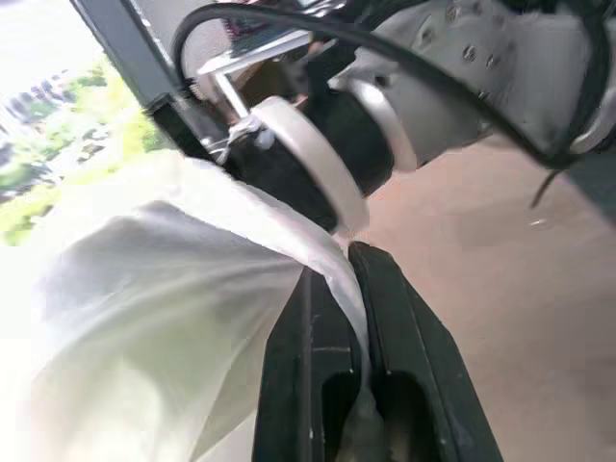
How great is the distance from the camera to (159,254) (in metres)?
0.10

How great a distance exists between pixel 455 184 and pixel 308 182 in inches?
10.13

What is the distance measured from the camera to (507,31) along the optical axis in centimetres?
15.9

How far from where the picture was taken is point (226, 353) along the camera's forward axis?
10.2 centimetres

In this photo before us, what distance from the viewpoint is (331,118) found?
14.1cm

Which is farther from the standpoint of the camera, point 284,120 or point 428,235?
point 428,235

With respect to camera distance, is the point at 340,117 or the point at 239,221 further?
the point at 340,117

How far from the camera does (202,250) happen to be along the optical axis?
99 mm

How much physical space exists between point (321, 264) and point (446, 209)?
11.27 inches

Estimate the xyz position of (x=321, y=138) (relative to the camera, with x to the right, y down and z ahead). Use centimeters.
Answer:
(0.5, -3.3, 13.3)

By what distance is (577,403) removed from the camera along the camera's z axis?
0.652 feet

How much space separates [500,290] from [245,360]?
219mm

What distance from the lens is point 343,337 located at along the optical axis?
6.3cm

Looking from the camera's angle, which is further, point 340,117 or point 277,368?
point 340,117

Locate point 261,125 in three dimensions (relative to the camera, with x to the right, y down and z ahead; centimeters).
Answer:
(-1.7, -3.8, 13.6)

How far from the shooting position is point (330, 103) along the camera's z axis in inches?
5.66

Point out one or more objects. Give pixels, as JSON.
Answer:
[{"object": "white cloth", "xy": [174, 318]}]
